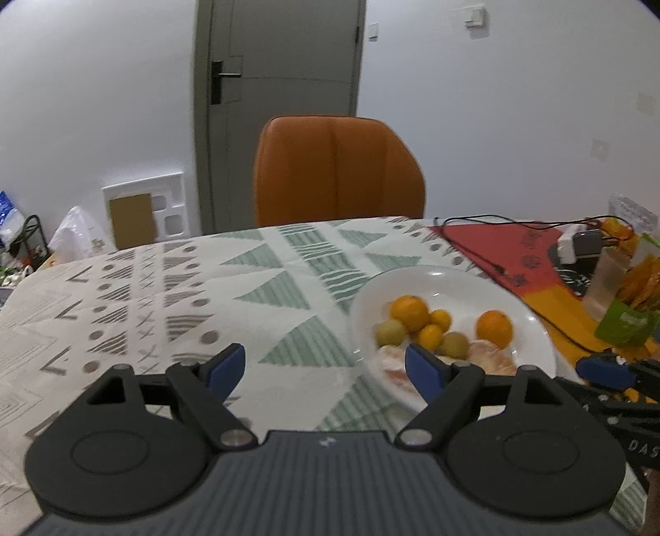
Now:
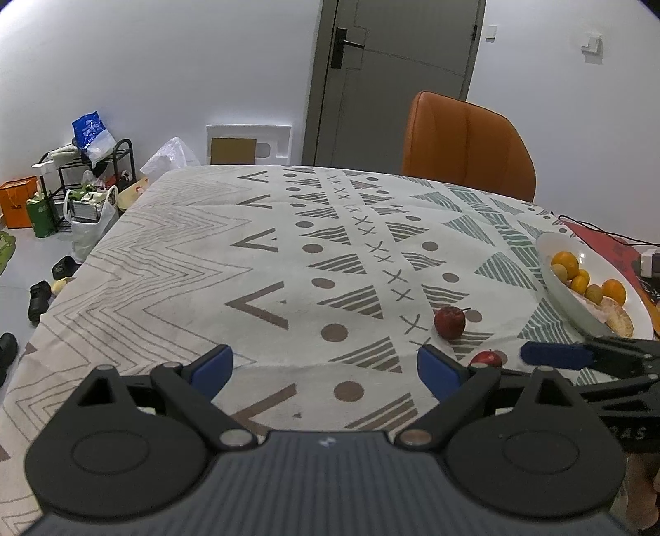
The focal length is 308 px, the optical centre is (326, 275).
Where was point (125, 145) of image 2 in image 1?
[33, 221]
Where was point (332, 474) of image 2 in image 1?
on the gripper
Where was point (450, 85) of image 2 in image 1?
[336, 95]
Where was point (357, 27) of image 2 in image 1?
[232, 56]
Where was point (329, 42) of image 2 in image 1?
[206, 79]
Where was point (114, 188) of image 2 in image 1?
[28, 268]
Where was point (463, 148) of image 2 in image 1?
[330, 168]
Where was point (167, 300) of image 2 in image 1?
out of view
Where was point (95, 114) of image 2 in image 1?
[3, 194]
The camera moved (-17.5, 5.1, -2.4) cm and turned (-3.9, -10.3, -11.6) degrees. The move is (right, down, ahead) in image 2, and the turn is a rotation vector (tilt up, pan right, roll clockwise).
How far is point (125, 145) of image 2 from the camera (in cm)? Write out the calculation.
Match in image 1: (33, 221)
Lens distortion: too large to triangulate
Depth by eye ≈ 133.4 cm
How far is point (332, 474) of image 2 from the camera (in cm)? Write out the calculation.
Match in image 1: it moves with the camera, so can't triangulate
Depth by eye ≈ 4.8 cm
